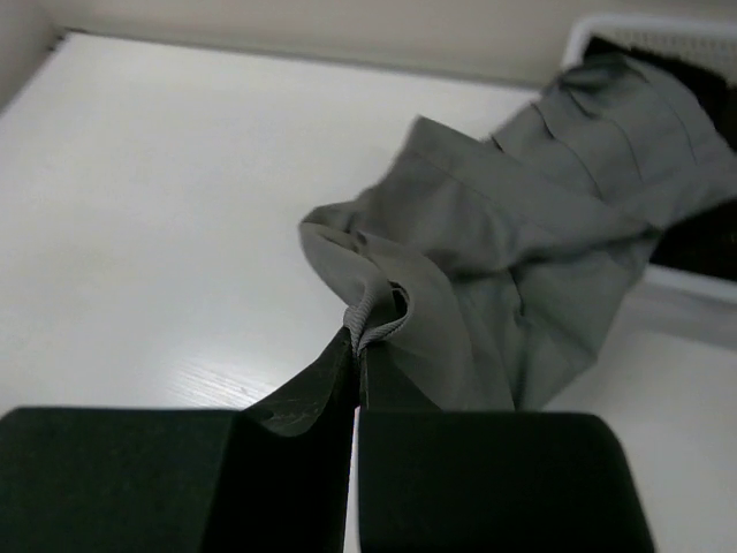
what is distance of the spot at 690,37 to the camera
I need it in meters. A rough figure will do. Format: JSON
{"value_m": 0.52}

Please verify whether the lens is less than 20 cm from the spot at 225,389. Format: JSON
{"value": false}

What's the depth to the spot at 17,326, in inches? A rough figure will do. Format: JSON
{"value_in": 22}

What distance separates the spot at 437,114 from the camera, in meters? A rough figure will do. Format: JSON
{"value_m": 0.63}

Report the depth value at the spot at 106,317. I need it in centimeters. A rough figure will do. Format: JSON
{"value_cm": 55}

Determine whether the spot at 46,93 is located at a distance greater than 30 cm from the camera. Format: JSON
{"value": true}

